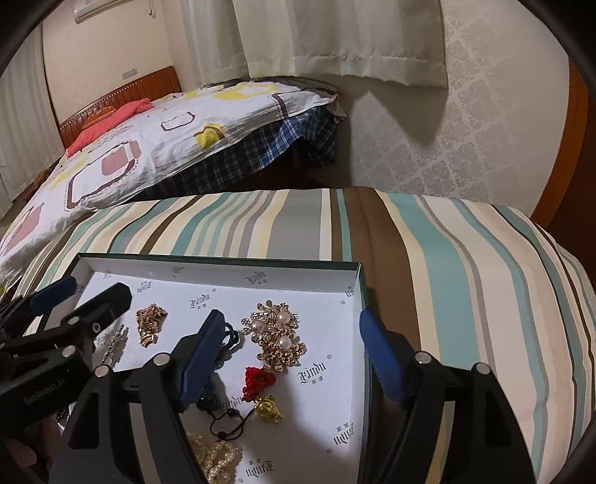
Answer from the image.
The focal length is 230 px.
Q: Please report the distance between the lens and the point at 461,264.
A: 16.7 cm from the camera.
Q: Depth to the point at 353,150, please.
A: Around 77.6 cm.
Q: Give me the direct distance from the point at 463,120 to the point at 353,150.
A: The distance is about 44.7 cm.
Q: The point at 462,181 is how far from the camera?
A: The camera is 49.6 cm from the point at 462,181.
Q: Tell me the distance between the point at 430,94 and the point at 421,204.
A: It comes to 43.8 cm.
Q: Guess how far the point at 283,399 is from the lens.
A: It's roughly 12.6 cm from the lens.
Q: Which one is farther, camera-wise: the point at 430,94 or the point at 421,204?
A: The point at 430,94 lies farther out.
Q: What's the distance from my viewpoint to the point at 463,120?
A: 38.5 cm, roughly.
